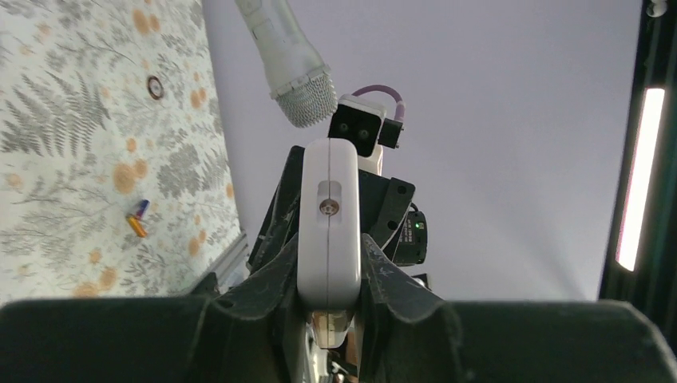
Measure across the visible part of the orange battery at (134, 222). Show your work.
True span ~ 4.3 cm
Opposite edges: (128, 214), (145, 237)
Span in the image = sqrt((145 - 128)**2 + (237 - 214)**2) = 29 px
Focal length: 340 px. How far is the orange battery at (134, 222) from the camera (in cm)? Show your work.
Distance = focal length * true span / span in the image = 340 * 4.3 / 29 = 50.4 cm
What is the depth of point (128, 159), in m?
0.510
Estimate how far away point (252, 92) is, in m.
0.840
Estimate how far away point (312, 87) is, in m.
0.230
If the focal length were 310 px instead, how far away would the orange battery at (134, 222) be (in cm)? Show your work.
Distance = focal length * true span / span in the image = 310 * 4.3 / 29 = 46.0 cm
